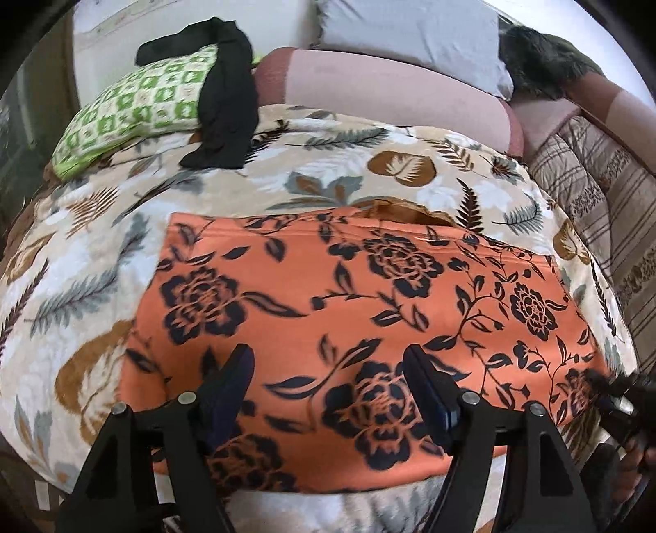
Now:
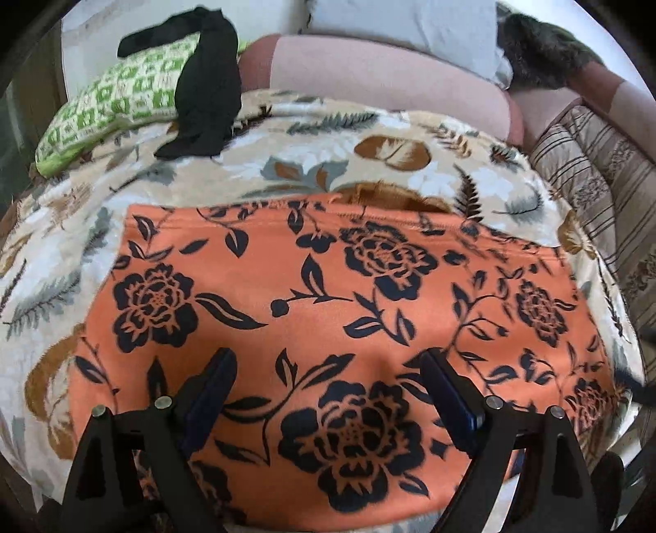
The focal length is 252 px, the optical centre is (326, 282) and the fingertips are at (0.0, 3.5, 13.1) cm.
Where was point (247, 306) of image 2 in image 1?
[289, 302]
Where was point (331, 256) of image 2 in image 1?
[356, 262]
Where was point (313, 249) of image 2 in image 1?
[342, 256]
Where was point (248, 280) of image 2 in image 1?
[288, 281]
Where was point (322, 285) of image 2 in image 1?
[351, 285]
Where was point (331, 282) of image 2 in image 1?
[358, 283]
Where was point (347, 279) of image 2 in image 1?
[371, 281]
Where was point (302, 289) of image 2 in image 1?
[335, 289]
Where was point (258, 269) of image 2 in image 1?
[296, 272]
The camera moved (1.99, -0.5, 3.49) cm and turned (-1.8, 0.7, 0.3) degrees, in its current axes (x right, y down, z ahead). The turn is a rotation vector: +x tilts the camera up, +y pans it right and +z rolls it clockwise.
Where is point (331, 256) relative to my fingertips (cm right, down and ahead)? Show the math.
Match in image 1: (356, 262)
Lens distortion: small
Corrected for the turn = (356, 262) rotated by (1.8, -0.7, -0.3) degrees = (353, 254)
Parallax in x = 353 - 331 = 22 px
Pixels from centre = 353 - 326 = 27 px
Depth = (focal length * move right - pixels from centre * move ahead) / parallax = (252 * 1.99 - 27 * 3.49) / 22 = (501.48 - 94.23) / 22 = 407.25 / 22 = 18.5 cm
Right of the camera = (x - centre x) * depth / focal length = (331 - 326) * 18.5 / 252 = 0.4 cm
Down from the camera = (y - centre y) * depth / focal length = (256 - 282) * 18.5 / 252 = -1.9 cm
Offset = (right, down, depth) - fingertips = (0.4, -1.9, 18.5) - (0.0, 3.5, 13.1) = (0.4, -5.4, 5.4) cm
Between the fingers? no
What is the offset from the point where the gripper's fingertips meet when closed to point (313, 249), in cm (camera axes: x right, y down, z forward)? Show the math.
Match in image 1: (342, 256)
Lens distortion: small
Corrected for the turn = (342, 256) rotated by (1.8, -0.7, -0.3) degrees = (339, 248)
Parallax in x = 339 - 313 = 26 px
Pixels from centre = 339 - 326 = 13 px
Depth = (focal length * move right - pixels from centre * move ahead) / parallax = (252 * 1.99 - 13 * 3.49) / 26 = (501.48 - 45.37) / 26 = 456.11 / 26 = 17.5 cm
Right of the camera = (x - centre x) * depth / focal length = (313 - 326) * 17.5 / 252 = -0.9 cm
Down from the camera = (y - centre y) * depth / focal length = (249 - 282) * 17.5 / 252 = -2.3 cm
Offset = (right, down, depth) - fingertips = (-0.9, -2.3, 17.5) - (0.0, 3.5, 13.1) = (-0.9, -5.8, 4.4) cm
Between the fingers? no
